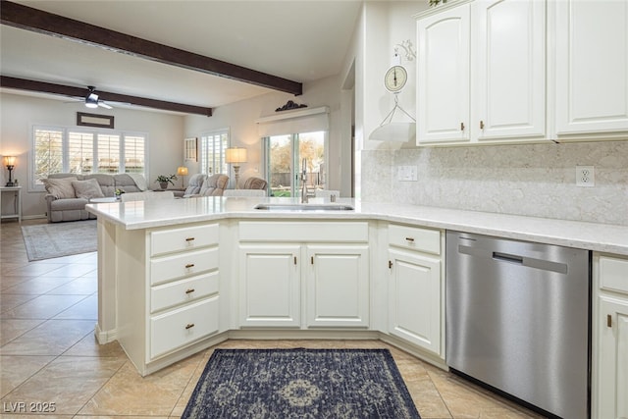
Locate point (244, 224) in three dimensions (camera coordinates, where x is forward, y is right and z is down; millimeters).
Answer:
(2340, -450, 96)

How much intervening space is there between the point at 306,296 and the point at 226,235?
66 centimetres

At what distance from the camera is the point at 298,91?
21.6 ft

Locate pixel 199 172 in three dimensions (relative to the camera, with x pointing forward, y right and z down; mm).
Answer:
(9977, -3168, -1033)

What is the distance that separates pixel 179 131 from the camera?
1058 cm

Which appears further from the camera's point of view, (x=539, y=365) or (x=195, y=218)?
(x=195, y=218)

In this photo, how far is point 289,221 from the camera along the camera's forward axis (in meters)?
2.34

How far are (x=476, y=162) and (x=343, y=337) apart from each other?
58.4 inches

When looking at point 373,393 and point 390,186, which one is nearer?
point 373,393

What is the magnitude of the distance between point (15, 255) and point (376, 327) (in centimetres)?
502

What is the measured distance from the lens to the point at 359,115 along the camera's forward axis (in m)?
3.24

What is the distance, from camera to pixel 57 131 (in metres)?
8.53

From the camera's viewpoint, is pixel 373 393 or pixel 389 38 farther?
pixel 389 38

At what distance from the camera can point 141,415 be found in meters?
1.66

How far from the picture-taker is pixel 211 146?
30.9 feet

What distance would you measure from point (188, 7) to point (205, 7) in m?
0.17

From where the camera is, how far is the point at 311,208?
2.83 metres

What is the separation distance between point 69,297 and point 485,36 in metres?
3.87

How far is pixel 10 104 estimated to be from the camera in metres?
7.88

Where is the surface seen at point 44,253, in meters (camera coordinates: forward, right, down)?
(4.91, -3.67, 0.60)

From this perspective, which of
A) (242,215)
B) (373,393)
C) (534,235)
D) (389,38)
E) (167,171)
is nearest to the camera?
(534,235)

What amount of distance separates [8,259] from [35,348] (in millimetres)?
3104

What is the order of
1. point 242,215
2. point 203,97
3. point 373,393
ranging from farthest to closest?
point 203,97 → point 242,215 → point 373,393
